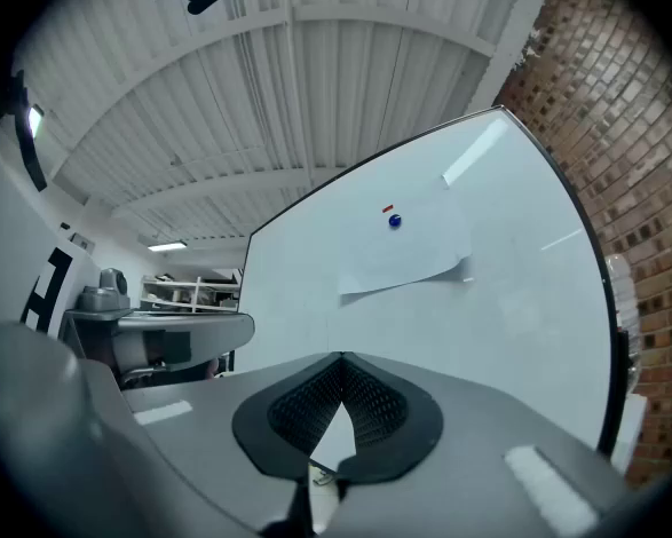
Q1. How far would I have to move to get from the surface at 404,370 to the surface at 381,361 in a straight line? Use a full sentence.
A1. As the crow flies, the surface at 404,370 to the surface at 381,361 is 0.6 in.

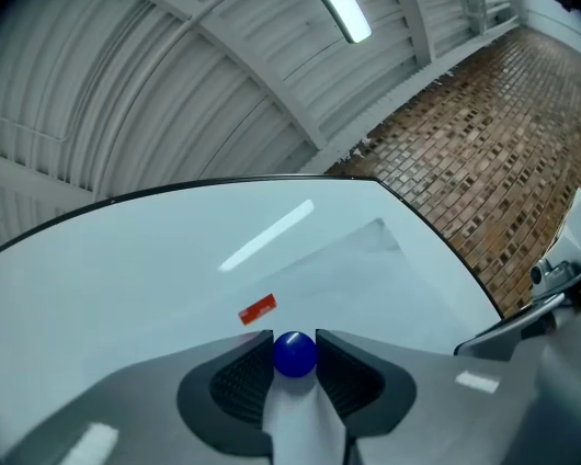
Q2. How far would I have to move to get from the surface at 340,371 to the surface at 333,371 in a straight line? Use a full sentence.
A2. As the crow flies, the surface at 340,371 to the surface at 333,371 is 0.3 in.

